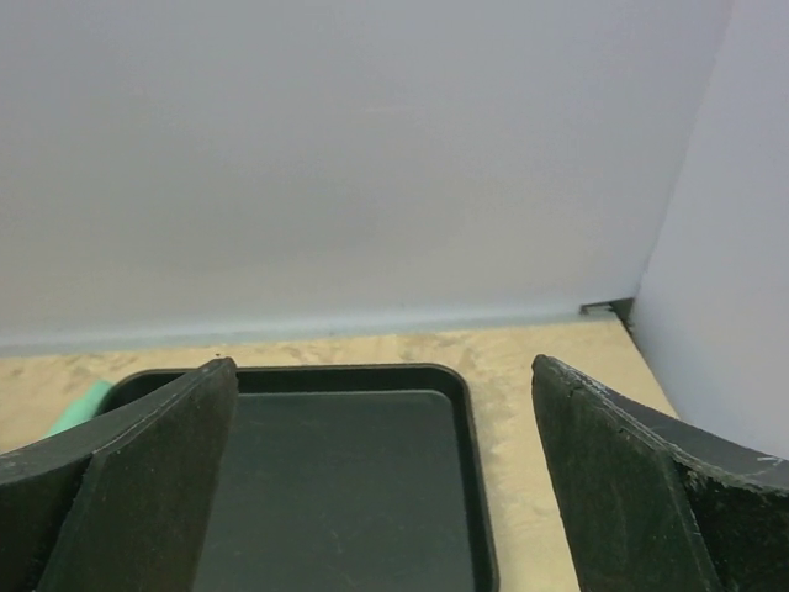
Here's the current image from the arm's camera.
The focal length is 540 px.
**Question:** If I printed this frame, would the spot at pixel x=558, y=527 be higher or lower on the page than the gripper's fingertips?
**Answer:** lower

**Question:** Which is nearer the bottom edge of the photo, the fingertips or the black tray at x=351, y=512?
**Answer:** the black tray at x=351, y=512

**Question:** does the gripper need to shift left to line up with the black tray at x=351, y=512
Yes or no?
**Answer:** yes

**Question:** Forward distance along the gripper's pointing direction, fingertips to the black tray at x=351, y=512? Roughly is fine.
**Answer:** approx. 9 cm

